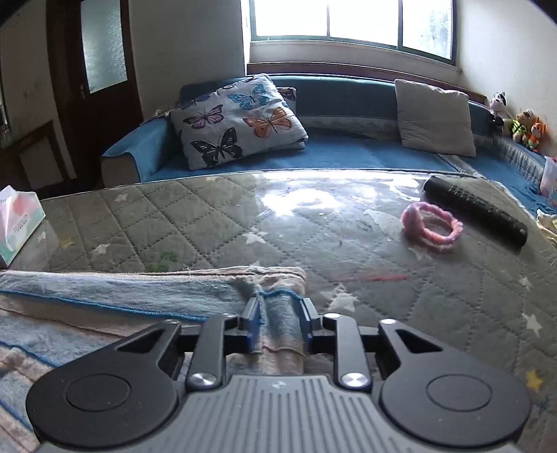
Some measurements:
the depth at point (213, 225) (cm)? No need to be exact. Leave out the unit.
26
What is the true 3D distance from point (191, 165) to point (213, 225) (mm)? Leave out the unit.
1015
